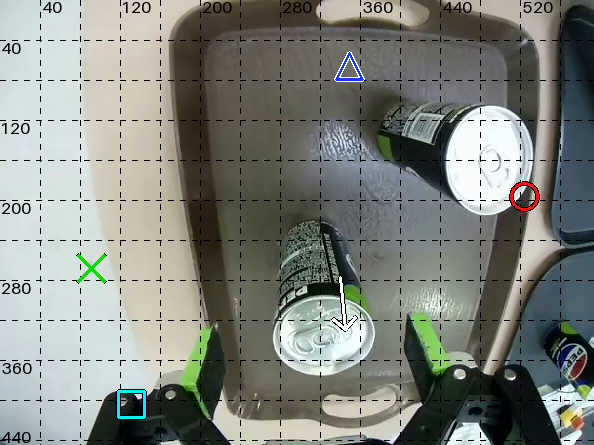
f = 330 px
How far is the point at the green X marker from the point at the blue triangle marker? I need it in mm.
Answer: 284 mm.
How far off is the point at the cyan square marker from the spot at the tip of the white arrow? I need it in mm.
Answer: 107 mm.
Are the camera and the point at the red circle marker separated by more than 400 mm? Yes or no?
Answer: No.
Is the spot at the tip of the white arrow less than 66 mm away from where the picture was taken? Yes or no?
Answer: No.
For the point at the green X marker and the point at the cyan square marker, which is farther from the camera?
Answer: The point at the green X marker.
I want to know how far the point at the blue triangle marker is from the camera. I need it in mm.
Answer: 219 mm.
